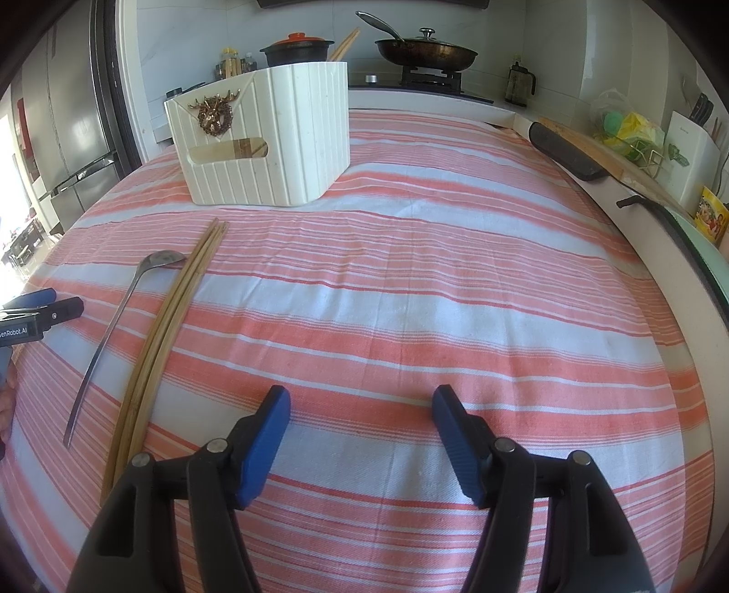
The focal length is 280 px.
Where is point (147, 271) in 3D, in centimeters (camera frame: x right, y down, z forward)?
(-17.6, -3.7, 18.2)

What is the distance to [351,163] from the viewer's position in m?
0.282

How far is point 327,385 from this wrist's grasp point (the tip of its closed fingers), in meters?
0.017

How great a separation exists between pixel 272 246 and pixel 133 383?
13.2cm

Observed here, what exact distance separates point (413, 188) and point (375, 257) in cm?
11.0

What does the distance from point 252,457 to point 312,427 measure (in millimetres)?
44

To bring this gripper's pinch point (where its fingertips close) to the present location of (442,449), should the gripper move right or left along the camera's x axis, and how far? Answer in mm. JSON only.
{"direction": "right", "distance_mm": 33}

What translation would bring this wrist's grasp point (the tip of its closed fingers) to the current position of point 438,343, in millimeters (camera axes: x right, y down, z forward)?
(39, -23, 8)

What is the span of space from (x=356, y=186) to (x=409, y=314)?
0.155 metres

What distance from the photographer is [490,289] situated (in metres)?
0.160

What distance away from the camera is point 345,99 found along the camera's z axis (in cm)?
21.6

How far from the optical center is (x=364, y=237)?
194mm

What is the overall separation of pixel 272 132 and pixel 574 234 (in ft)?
0.936

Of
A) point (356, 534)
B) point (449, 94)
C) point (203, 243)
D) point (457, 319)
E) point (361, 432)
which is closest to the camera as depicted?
point (356, 534)

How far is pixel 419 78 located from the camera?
1.962ft

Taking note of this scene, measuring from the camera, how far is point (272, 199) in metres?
0.222

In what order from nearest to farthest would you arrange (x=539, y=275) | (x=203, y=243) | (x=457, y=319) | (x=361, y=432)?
(x=361, y=432) → (x=457, y=319) → (x=539, y=275) → (x=203, y=243)

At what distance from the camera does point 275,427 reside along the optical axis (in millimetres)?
94

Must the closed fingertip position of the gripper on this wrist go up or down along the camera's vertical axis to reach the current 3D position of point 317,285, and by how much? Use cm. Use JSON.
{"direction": "up", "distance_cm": 5.4}

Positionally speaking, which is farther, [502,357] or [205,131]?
[205,131]

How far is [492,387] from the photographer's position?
12.0 centimetres

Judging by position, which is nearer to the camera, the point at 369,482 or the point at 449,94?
the point at 369,482

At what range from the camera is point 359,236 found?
195 millimetres

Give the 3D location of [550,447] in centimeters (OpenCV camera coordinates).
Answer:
(8.9, 6.2, 9.8)

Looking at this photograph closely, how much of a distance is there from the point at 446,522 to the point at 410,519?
0.014 metres

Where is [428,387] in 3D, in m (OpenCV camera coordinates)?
(0.032, 0.033, 0.123)

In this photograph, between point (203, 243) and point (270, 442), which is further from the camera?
point (203, 243)
